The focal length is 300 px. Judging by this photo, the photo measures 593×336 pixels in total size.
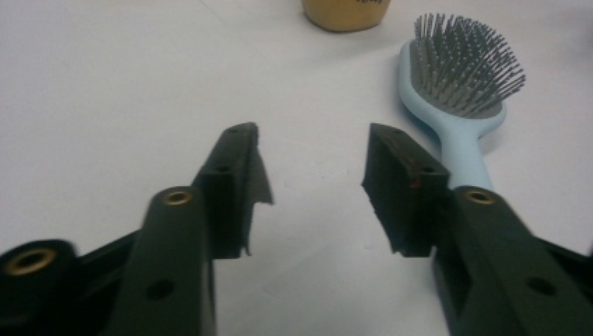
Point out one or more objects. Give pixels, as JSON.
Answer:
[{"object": "hairbrush", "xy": [456, 91]}]

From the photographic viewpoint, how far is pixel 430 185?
8.3cm

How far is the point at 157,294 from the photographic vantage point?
0.054 meters
